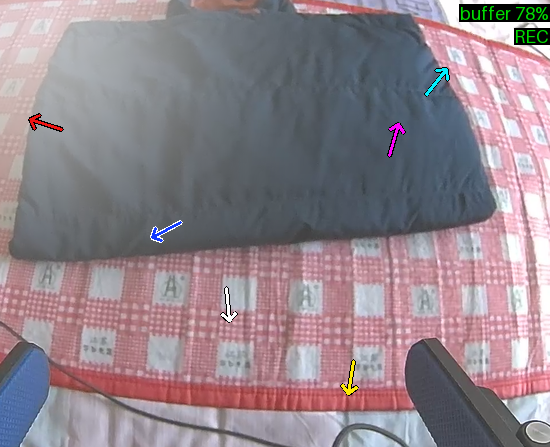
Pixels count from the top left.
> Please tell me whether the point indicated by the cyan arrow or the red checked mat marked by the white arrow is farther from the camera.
point indicated by the cyan arrow
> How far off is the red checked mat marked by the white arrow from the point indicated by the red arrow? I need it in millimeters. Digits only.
344
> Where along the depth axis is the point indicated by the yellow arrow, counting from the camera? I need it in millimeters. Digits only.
372
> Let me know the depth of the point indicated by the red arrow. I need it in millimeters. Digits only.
400
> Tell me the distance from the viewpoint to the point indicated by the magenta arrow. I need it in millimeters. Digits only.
427
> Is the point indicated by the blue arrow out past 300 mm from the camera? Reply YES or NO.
YES.
